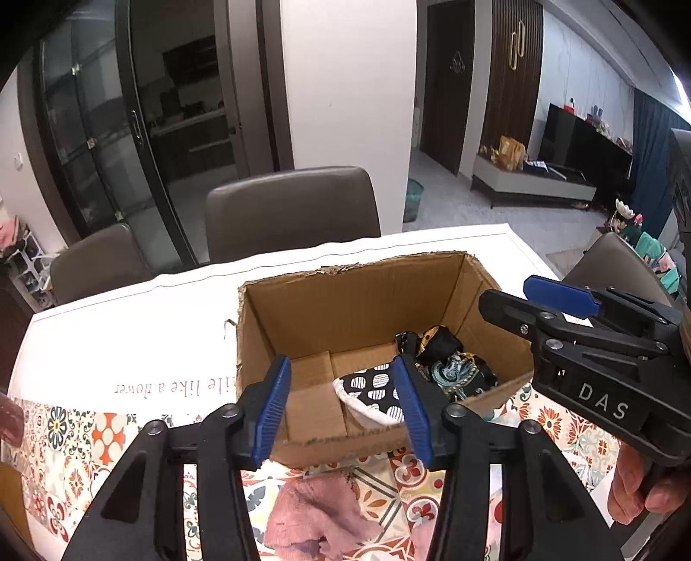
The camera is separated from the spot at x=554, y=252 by 161.7 cm.
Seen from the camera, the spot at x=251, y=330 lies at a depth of 22.3 cm.
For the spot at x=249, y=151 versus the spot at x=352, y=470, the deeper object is the spot at x=249, y=151.
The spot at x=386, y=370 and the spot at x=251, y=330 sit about 14.2 cm from each other.
